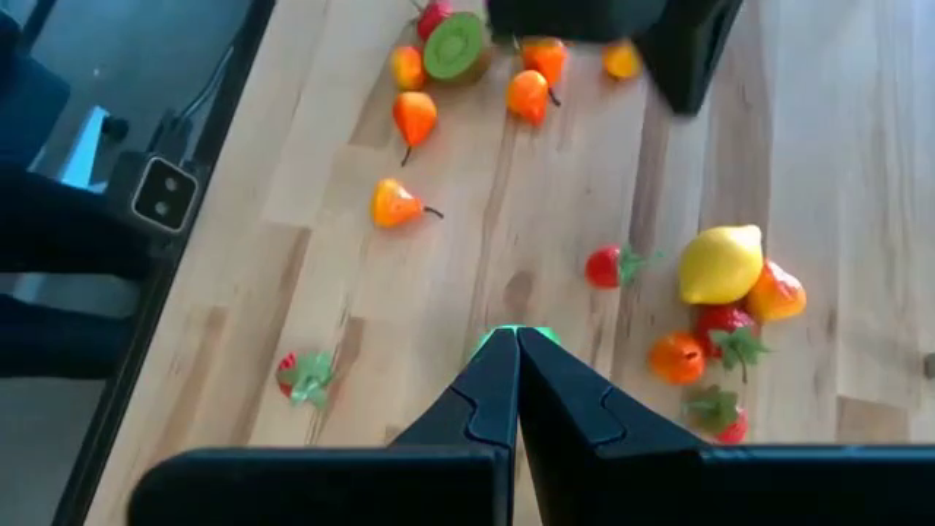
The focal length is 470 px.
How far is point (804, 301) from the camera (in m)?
0.271
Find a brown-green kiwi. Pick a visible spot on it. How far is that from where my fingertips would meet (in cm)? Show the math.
Where the fingertips would meet: pixel (522, 343), depth ≈ 10.9 cm
Brown-green kiwi: pixel (456, 53), depth ≈ 33.2 cm
Ahead = object depth - fingertip depth = 33.2 - 10.9 = 22.3 cm
Right of the fingertips ≈ -2.5 cm
Down from the fingertips ≈ -16.6 cm
Total distance = √(ahead² + right² + down²) = √(22.3² + (-2.5)² + (-16.6)²) = 27.9 cm
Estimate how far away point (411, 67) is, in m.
0.343
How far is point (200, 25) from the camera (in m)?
1.482
